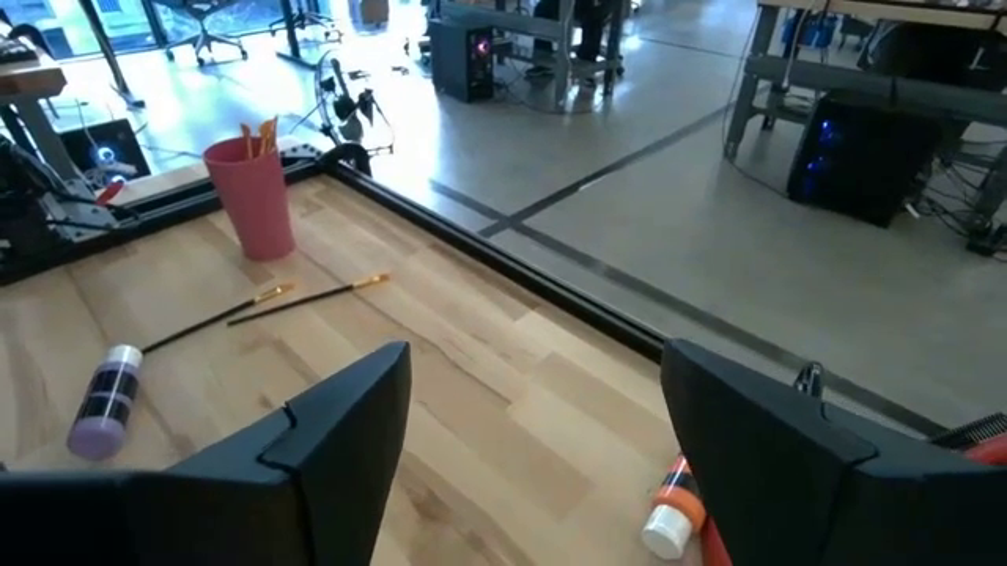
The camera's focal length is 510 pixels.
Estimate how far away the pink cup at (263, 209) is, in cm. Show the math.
Actual size ~ 14.3 cm
Opposite edges: (231, 138), (284, 256)
Size in pixels = sqrt((284 - 231)**2 + (256 - 138)**2) = 129 px
Distance = focal length * actual size / size in pixels = 510 * 14.3 / 129 = 56.5 cm
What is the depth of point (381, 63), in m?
4.269
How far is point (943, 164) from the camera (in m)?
2.208
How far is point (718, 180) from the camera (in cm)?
263.7
